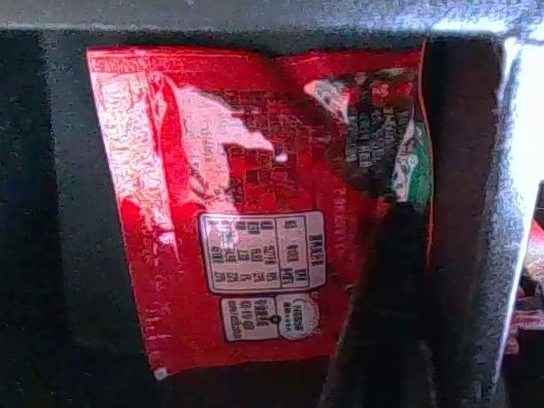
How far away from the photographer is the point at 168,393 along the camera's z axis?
47.8 centimetres

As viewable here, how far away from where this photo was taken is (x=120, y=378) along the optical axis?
1.606ft

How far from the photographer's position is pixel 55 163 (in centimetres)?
46.7

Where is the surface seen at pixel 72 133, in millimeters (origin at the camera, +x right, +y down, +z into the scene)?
(-128, -45, 469)

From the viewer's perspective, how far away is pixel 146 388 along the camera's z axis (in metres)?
0.48

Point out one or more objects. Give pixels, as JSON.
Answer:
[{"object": "red coffee packet", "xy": [226, 203]}, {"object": "thin divider wall", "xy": [500, 162]}]

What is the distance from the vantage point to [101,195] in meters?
0.47

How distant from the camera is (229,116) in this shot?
380 millimetres

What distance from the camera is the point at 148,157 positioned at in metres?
0.41

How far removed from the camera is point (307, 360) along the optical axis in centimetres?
48.5
